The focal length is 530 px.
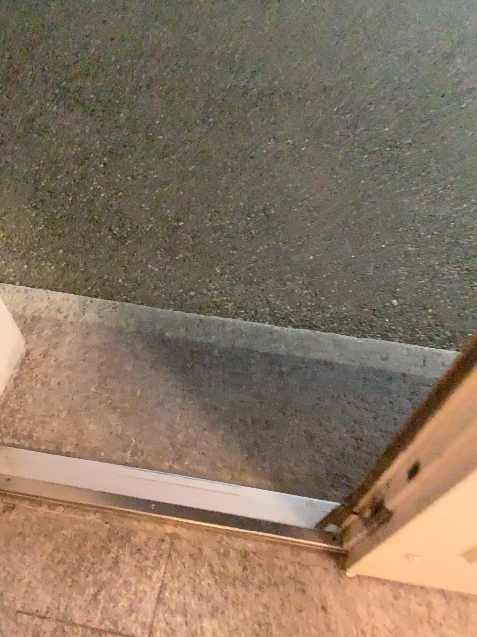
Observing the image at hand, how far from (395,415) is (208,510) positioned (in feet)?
1.71

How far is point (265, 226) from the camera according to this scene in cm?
190

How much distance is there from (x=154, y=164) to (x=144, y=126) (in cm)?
24

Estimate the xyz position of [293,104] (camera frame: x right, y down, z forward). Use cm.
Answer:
(25, -92, 236)

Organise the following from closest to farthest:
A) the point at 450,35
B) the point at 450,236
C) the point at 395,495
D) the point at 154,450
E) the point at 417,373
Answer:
the point at 395,495 < the point at 154,450 < the point at 417,373 < the point at 450,236 < the point at 450,35

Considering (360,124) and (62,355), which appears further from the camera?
(360,124)

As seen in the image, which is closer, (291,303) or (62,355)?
(62,355)

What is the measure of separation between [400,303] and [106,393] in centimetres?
98

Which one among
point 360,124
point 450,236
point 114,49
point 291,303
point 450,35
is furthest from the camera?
point 450,35

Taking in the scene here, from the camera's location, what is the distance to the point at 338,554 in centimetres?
114

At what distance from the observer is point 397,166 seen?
2.16 m

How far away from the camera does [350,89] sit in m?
2.46

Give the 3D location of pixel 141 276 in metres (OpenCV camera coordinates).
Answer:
(-0.31, -0.12, 1.74)

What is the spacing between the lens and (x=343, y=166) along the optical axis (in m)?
2.14

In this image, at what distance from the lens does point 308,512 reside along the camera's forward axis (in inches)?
46.4

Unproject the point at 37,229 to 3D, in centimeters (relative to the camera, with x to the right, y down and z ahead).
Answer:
(-69, -29, 182)

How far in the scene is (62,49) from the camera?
2.45m

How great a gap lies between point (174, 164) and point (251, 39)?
1.01m

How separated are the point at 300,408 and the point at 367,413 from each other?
17cm

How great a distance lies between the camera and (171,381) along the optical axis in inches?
54.1

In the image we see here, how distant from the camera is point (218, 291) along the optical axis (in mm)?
1715

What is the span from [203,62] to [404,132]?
989 millimetres

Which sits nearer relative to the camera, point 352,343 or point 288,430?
point 288,430
